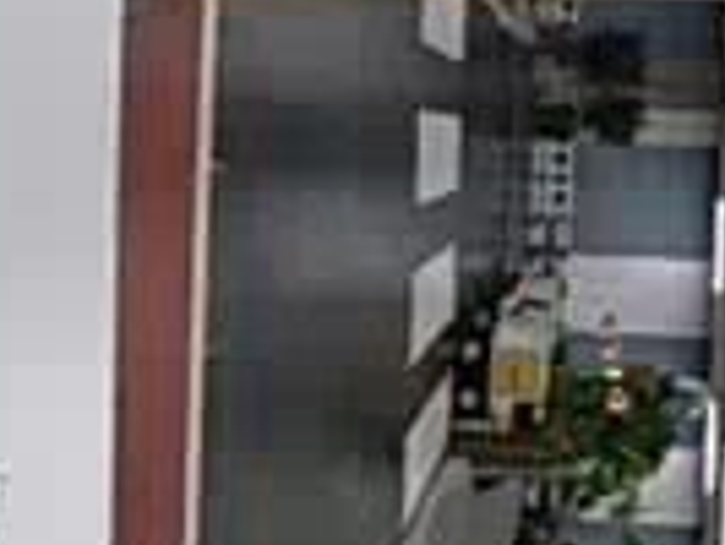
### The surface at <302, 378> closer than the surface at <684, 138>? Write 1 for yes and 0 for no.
1

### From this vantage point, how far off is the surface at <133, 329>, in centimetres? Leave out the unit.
280

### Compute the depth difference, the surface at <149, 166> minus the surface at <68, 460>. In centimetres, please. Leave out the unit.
223

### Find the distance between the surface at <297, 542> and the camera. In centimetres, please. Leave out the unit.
443

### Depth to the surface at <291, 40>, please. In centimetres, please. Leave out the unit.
401

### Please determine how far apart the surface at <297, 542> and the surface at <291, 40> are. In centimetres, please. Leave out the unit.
181

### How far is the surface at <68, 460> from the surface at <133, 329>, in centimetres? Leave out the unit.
224

